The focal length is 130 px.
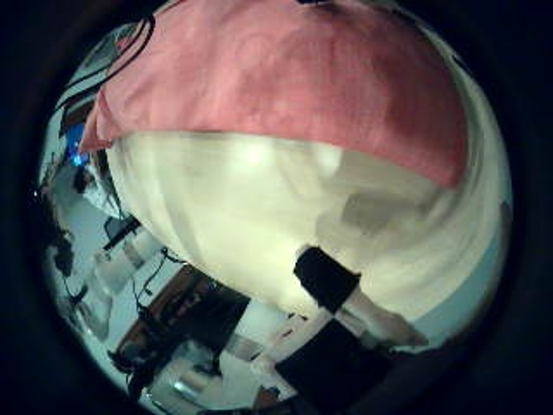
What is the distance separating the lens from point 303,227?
95mm

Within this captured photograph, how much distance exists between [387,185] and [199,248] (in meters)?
0.235

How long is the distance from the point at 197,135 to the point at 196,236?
0.451 feet

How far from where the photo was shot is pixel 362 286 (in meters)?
0.104

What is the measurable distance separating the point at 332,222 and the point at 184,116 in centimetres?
13.1

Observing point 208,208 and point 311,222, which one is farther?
point 208,208

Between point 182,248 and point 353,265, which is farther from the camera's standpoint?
point 182,248

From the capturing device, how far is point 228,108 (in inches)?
2.46

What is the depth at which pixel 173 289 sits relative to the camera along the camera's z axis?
1190 millimetres

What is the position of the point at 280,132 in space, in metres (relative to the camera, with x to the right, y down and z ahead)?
(0.005, -0.037, 0.063)

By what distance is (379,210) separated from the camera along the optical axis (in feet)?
0.222

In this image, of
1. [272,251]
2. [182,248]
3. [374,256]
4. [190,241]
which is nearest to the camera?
[374,256]

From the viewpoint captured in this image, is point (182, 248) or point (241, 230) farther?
point (182, 248)

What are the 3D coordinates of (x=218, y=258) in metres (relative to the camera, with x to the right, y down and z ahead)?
(-0.078, 0.080, 0.174)

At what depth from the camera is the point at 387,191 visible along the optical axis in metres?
0.061

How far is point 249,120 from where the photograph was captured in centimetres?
6.2

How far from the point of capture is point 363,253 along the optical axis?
8.6 cm

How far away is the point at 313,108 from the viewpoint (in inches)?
2.01

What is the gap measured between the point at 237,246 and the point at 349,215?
0.378 feet

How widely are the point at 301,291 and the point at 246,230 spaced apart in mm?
108

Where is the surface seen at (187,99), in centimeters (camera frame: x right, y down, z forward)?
(-5.9, -7.3, 6.4)

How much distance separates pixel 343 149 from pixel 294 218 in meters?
0.055

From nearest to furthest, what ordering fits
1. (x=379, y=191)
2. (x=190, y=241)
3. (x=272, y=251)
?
(x=379, y=191), (x=272, y=251), (x=190, y=241)
